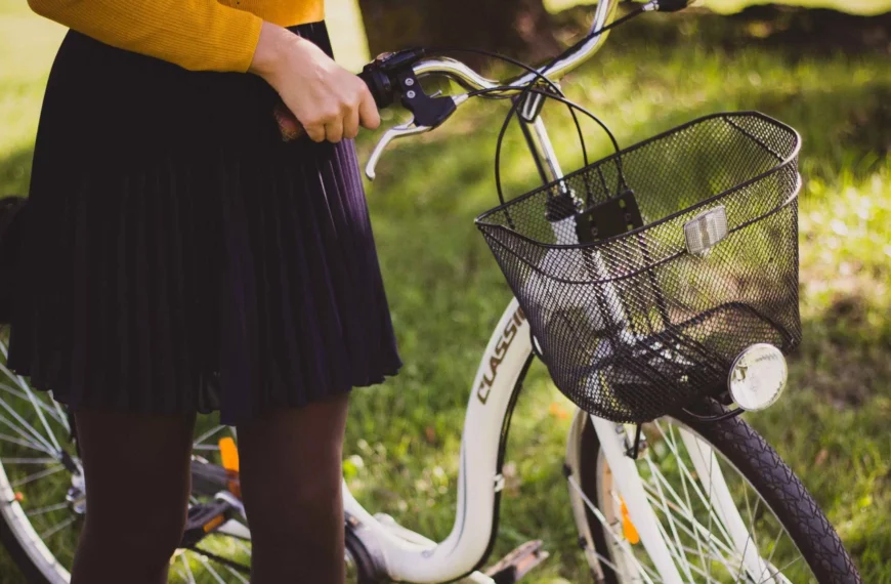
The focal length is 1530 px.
Question: I want to know how far the black pleated skirt is from the camera. Report lengths in feet. Format: JSON
Answer: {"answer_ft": 5.3}

Question: What's the camera depth reading for the brake lever (feet)? Format: JSON
Answer: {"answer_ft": 5.1}

Question: how far away is the wire mesh basket from the camera in this shot
Report lengths in feet. Format: JSON
Answer: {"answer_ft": 4.9}

Question: What's the as-the-crow-flies distance from the brake lever located at <388, 139> to the black pleated skirt located at <191, 247> (feet)? Format: JSON
Answer: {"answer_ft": 0.8}

Question: Depth to the black tights, please. Report lengths in feet. Format: JSON
Answer: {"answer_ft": 5.6}

